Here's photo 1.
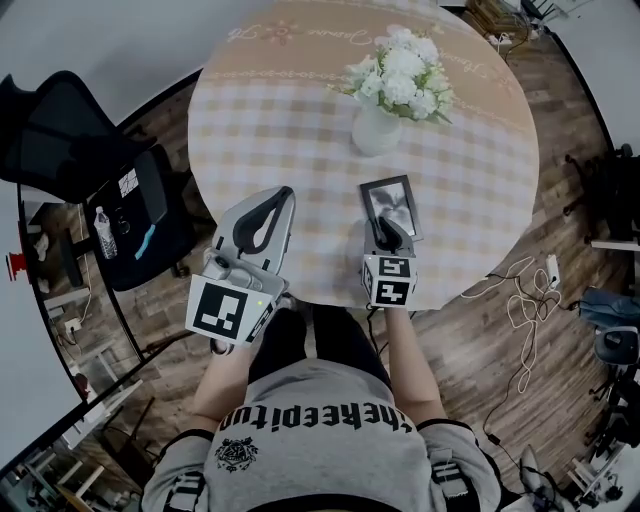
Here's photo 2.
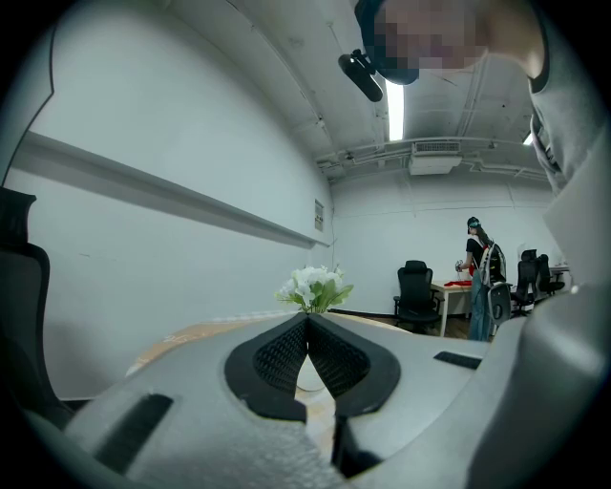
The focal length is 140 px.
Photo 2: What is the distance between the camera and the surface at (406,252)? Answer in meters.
2.45 m
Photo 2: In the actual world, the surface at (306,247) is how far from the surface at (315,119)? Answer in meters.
1.96 m
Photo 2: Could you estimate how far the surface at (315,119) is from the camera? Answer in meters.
1.65 m
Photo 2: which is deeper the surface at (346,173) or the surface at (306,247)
The surface at (346,173)
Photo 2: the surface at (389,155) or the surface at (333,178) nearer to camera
The surface at (389,155)
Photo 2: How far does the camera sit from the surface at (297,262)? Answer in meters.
2.13 m
